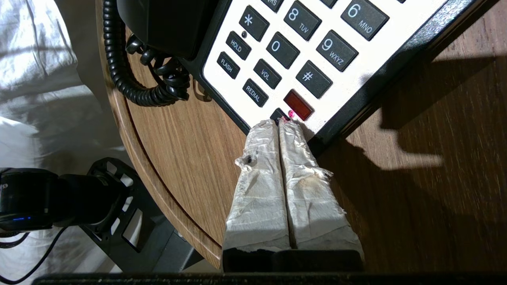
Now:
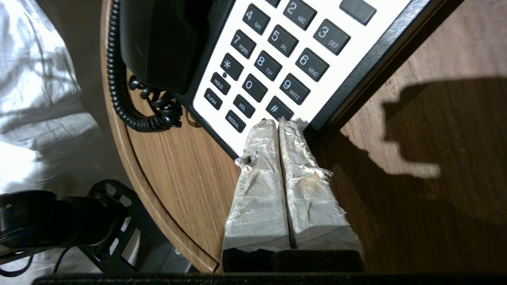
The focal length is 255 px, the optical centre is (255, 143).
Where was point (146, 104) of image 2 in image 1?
[148, 73]
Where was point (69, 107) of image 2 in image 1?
[66, 79]
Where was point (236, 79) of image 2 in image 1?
[259, 39]
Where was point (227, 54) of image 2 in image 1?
[249, 7]
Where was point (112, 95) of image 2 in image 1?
[110, 64]
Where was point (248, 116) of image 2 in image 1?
[273, 86]
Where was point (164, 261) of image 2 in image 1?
[166, 242]
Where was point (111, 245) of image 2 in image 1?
[112, 225]
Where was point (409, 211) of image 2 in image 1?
[460, 206]
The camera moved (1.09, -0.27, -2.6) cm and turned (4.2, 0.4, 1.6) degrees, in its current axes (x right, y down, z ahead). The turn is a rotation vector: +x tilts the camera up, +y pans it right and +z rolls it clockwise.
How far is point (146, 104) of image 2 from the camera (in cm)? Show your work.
Match in image 1: (148, 73)
Lens distortion: small
With the camera's turn undone = (148, 73) rotated by (-4.2, -0.4, -1.6) degrees = (146, 96)
Parallax in y = 96 - 104 = -8 px, too small to triangulate
Depth ≈ 25.0 cm
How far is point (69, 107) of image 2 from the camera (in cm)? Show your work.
Match in image 1: (66, 79)
Lens distortion: small
With the camera's turn undone = (66, 79) rotated by (-4.2, -0.4, -1.6) degrees = (65, 104)
Parallax in x = 65 - 69 = -4 px, too small to triangulate
Depth ≈ 44.3 cm
